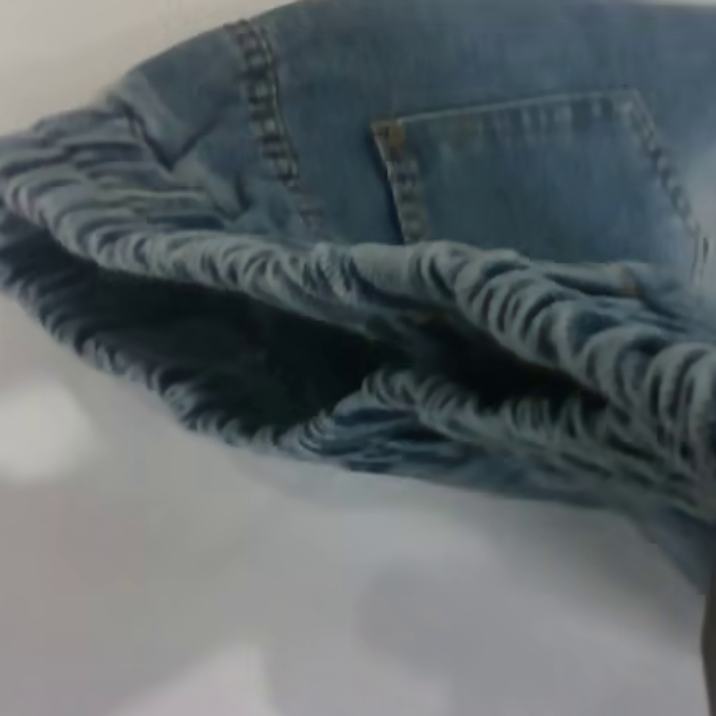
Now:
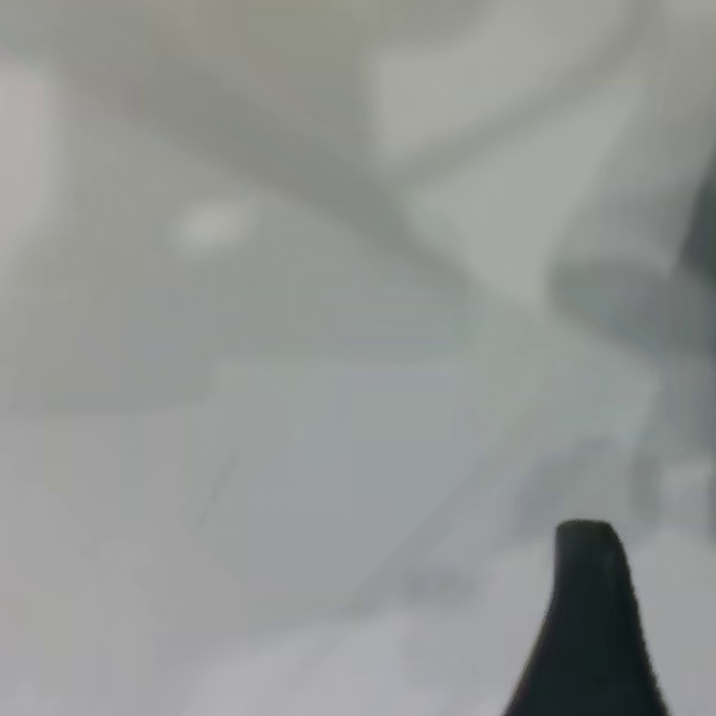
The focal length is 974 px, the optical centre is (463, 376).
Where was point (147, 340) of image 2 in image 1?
out of view
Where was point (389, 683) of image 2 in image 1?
out of view
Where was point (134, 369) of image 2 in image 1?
out of view
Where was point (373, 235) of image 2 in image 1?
out of view
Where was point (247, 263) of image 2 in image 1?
out of view
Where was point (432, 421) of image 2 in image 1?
out of view
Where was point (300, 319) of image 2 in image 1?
out of view
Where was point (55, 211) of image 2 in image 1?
out of view
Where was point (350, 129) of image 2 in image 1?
out of view
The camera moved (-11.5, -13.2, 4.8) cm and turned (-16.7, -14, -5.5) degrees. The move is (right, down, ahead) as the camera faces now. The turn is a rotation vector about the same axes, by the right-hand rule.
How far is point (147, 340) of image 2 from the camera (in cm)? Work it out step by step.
In image 1: out of view, so can't triangulate
Estimated depth ≈ 18.3 cm
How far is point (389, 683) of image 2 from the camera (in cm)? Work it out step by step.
In image 1: out of view, so can't triangulate
Estimated depth ≈ 21.8 cm
